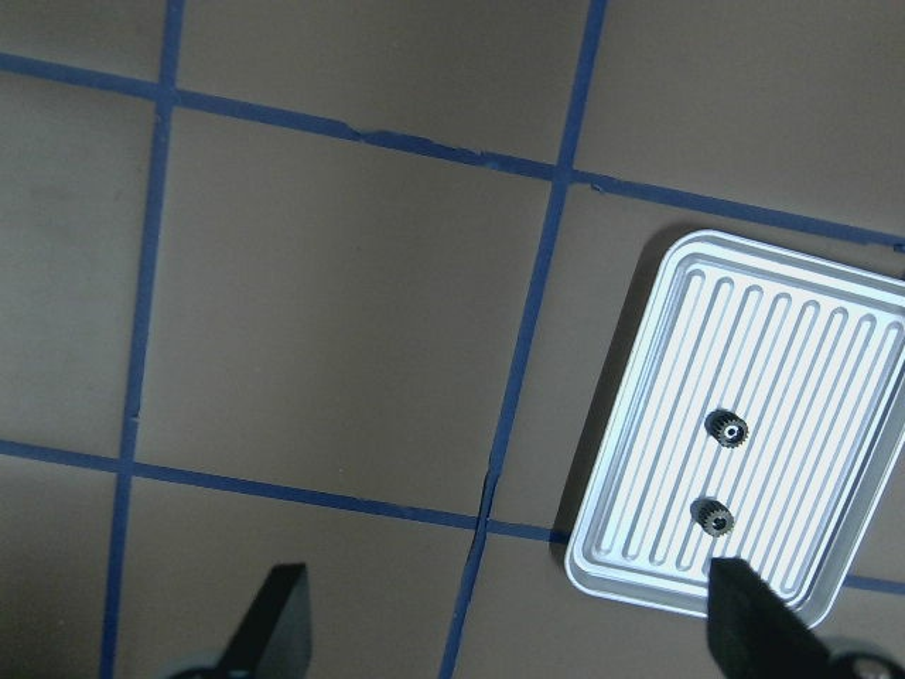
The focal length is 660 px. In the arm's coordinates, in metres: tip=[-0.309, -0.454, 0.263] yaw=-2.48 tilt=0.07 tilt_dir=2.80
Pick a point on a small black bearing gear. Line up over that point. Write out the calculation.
Small black bearing gear: at (727, 427)
Going straight down, the gripper lands at: (457, 357)
Gap right in the picture ≈ 0.177 m
Gap up in the picture ≈ -0.051 m
Picture right, in the arm's axes = (cos(yaw), sin(yaw)) = (cos(-2.48), sin(-2.48)) = (-0.789, -0.614)
Picture up, in the arm's axes = (-sin(yaw), cos(yaw)) = (0.614, -0.789)
Move = gap right · picture right + gap up · picture up = 0.177 · (-0.789, -0.614) + (-0.051) · (0.614, -0.789) = (-0.171, -0.068) m
Target = tip + move = (-0.309, -0.454) + (-0.171, -0.068) = (-0.480, -0.522) m
Length of the move = √((-0.171)² + (-0.068)²) = 0.184 m
Lined up to begin with (within 0.02 m)? 0.184 ≥ 0.02, so no
